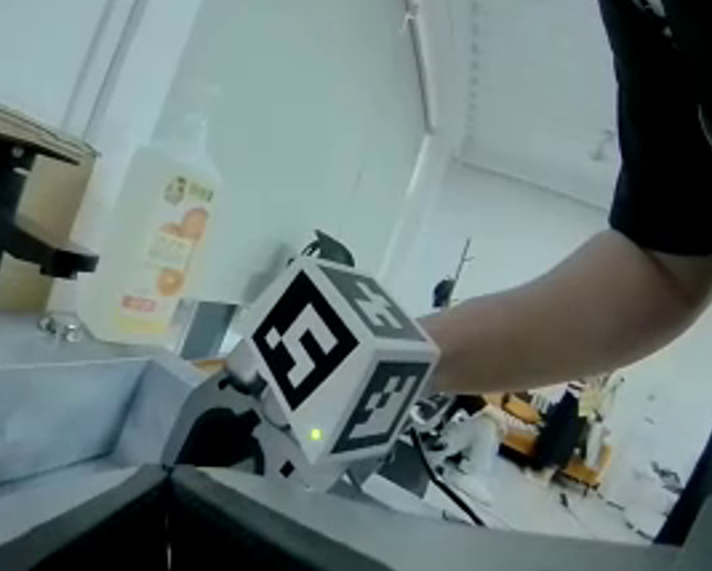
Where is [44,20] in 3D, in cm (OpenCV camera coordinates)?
(-28.4, -28.2, 27.3)

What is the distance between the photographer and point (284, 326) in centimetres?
20.7

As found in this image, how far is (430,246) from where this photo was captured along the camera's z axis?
14.454ft

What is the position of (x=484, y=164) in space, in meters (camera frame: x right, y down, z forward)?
(1.412, -1.252, 4.536)

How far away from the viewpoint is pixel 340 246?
64.62 inches

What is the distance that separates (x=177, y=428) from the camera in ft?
0.846

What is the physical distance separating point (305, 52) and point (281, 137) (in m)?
0.304

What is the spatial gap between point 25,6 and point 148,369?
40.8cm

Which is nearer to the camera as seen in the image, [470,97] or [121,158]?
[121,158]

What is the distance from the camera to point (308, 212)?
1.681 m

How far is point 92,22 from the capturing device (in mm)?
329

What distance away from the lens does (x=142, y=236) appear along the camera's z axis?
0.351m

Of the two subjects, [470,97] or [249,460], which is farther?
[470,97]

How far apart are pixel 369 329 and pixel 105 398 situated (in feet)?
0.988

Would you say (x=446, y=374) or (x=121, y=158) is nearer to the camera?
(x=446, y=374)

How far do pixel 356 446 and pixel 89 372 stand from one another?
0.257 m

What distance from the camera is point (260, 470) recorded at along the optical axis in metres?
0.231

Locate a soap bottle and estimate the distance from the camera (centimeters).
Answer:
(161, 249), 37.1 centimeters
